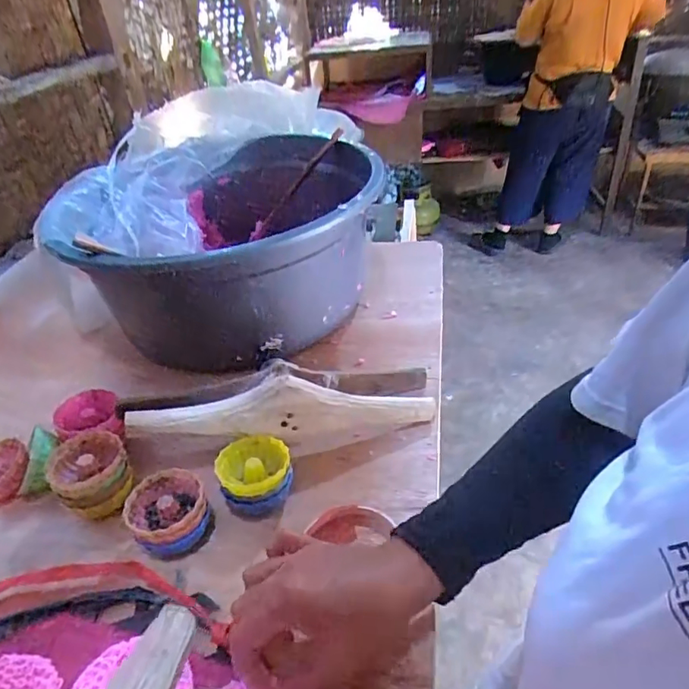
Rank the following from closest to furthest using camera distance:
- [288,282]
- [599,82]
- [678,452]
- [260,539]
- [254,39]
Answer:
1. [678,452]
2. [260,539]
3. [288,282]
4. [599,82]
5. [254,39]

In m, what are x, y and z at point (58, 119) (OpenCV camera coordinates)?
(-0.638, -0.501, 1.172)

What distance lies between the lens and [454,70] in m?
2.424

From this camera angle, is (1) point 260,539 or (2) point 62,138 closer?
(1) point 260,539

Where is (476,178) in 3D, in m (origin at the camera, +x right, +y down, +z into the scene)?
(0.653, -0.818, 2.596)

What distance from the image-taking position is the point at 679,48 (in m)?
2.246

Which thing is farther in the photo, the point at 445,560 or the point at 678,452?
the point at 445,560

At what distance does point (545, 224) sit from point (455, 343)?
86.0 cm

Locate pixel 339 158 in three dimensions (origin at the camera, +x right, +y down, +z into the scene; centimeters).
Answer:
(-0.7, -25.7, 72.8)

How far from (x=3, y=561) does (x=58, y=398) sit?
21.9 cm

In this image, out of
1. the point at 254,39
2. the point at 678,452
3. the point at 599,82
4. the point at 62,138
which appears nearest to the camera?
the point at 678,452

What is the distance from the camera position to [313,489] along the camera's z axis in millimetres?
474

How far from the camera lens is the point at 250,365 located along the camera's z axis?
2.062ft

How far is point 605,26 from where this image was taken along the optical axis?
197.0 centimetres

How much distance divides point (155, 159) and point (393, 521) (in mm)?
617

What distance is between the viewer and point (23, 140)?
1097 mm

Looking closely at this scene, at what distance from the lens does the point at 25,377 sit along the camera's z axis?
2.117 ft

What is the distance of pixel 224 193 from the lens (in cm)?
83.3

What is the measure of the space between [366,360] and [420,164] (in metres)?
2.129

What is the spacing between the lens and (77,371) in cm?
65.3

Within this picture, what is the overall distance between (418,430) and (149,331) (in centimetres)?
30.8

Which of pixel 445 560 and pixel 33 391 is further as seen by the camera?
pixel 33 391

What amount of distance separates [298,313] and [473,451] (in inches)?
45.73
